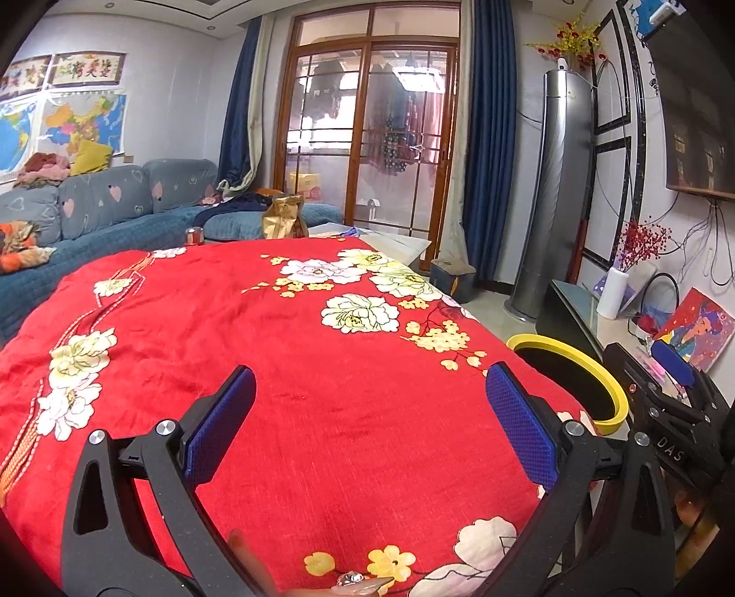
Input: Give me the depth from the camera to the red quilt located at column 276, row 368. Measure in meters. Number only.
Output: 0.28
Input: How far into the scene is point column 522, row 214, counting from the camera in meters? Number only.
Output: 1.90
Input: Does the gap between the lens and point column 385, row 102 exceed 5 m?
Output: No
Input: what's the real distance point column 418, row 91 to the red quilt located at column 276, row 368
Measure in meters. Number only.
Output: 2.64
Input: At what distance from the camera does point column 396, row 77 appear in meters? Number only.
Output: 2.03
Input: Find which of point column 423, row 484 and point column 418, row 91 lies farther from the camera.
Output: point column 418, row 91
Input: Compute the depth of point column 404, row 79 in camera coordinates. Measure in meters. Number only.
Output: 2.03
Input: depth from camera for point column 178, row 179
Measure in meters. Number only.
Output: 2.17
